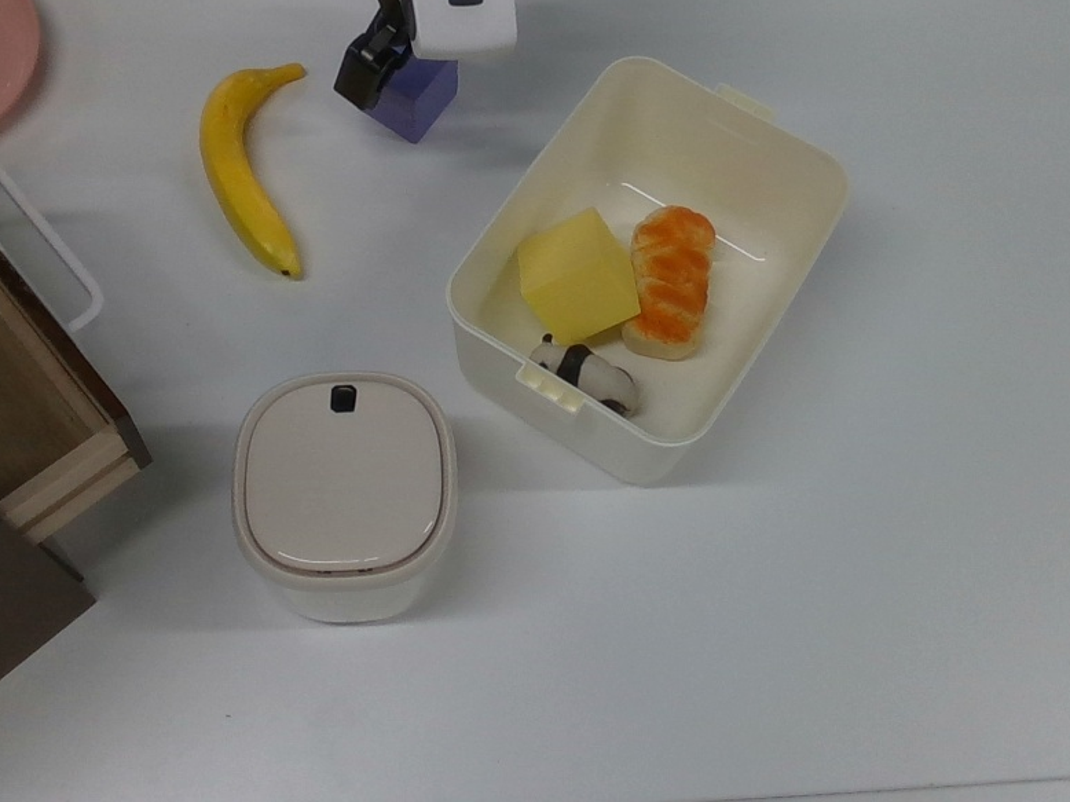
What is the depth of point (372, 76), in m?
0.829
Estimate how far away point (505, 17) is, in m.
0.742
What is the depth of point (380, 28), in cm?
83.5
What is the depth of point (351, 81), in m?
0.865
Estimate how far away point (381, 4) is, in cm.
81.2
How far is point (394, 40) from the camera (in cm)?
83.3
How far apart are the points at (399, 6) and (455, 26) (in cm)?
8.1
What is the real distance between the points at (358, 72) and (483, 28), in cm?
13.4
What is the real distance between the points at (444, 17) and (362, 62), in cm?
11.0
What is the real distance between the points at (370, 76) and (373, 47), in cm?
1.9
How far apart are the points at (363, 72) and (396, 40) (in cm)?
3.1
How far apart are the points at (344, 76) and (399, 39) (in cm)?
4.8
